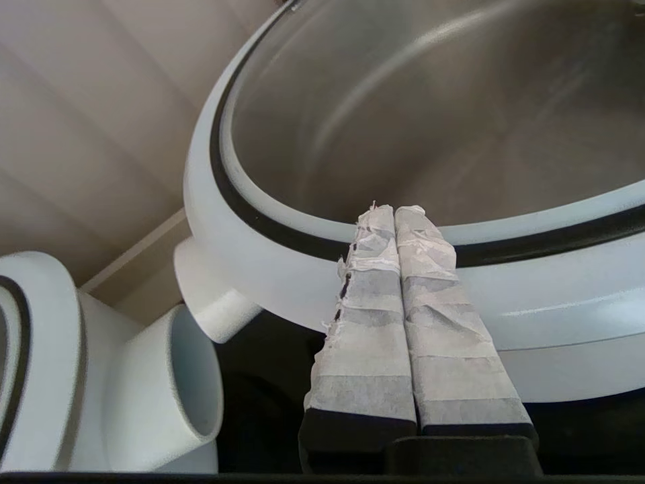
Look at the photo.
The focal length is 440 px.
[INFO] the spot at (125, 146) range from camera: 15.3 in
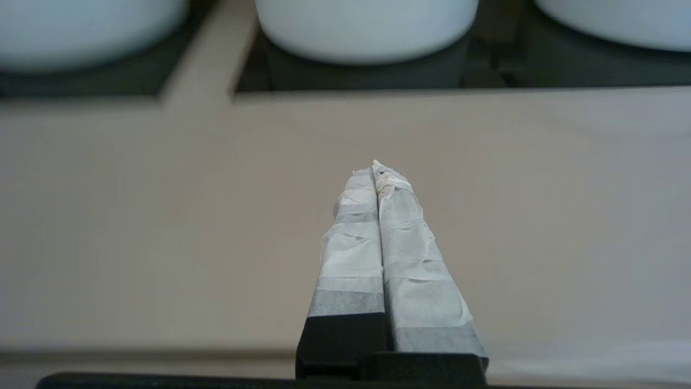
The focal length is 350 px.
[INFO] the spot at (180, 323) range from camera: 8.8 in
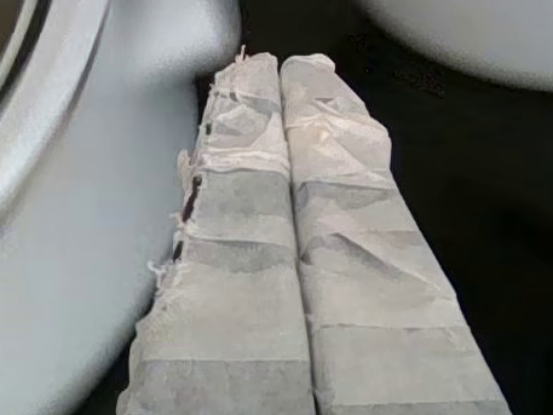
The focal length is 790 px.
[INFO] the wide pot @ (19, 289) range from camera: 11.1 in
